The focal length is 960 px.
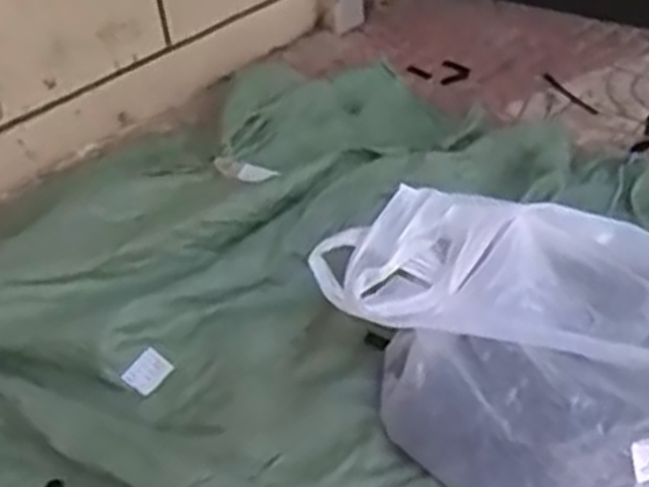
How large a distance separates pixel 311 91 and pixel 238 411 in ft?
1.849

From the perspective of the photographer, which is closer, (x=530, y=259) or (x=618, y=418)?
(x=618, y=418)

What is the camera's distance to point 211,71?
155.1 centimetres

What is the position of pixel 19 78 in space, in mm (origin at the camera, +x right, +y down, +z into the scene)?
(-432, -236, 1366)

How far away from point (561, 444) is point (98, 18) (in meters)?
0.919

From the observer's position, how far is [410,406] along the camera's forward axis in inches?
40.43

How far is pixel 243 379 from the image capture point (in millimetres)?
1125

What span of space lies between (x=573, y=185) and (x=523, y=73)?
36.8 cm

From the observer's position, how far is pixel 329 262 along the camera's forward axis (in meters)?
1.076

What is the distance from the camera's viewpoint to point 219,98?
1.556 meters

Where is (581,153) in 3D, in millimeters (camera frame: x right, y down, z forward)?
(383, -133, 1404)

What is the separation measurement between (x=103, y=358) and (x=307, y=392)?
0.776 ft

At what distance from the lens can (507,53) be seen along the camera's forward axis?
5.527 feet

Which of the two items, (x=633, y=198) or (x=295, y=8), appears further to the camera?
(x=295, y=8)

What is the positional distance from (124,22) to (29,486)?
2.407 feet

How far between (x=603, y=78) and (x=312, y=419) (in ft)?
2.719

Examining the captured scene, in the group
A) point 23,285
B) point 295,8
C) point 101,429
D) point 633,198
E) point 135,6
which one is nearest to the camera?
point 101,429

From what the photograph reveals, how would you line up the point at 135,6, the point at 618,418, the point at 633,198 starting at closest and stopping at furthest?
the point at 618,418, the point at 633,198, the point at 135,6

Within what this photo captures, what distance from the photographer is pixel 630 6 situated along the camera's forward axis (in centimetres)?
157.3

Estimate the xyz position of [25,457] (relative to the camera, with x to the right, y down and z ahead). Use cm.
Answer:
(-31.2, 22.3, 102.3)

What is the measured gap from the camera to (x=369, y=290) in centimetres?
103.4

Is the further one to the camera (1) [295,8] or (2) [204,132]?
(1) [295,8]

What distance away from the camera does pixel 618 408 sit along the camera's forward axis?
92.5 centimetres
